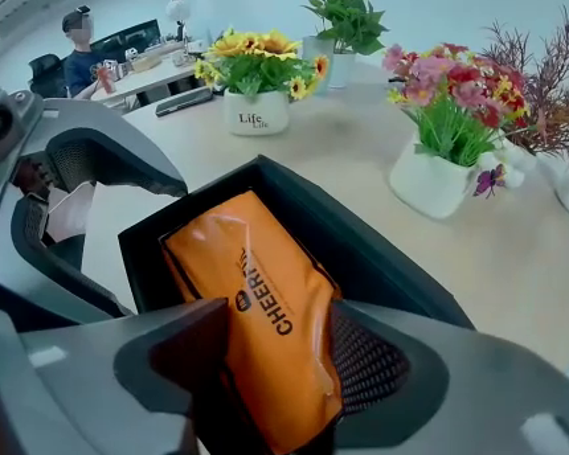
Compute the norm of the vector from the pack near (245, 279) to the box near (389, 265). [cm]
8.2
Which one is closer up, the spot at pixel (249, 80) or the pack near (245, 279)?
pack near (245, 279)
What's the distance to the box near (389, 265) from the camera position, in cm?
10.4
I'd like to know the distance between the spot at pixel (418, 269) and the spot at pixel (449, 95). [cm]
17.0
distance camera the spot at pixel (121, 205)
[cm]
25.8
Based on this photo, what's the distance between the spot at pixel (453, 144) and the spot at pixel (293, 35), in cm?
147.5
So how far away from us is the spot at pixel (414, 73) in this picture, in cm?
12.8
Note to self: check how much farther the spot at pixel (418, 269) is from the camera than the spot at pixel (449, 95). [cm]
6.6
